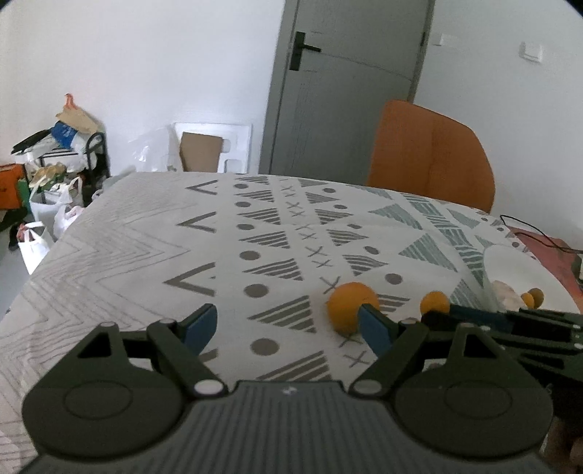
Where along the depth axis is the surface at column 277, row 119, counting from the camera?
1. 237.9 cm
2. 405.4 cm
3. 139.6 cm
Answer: 3
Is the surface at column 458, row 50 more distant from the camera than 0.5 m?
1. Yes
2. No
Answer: 1
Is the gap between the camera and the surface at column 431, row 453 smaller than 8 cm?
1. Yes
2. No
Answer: 1
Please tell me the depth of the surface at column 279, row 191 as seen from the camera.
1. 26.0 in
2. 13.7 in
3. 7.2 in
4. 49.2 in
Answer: 2
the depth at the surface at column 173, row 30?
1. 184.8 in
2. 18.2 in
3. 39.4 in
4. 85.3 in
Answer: 3
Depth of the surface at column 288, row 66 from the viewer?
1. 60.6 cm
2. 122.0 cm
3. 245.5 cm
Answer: 2
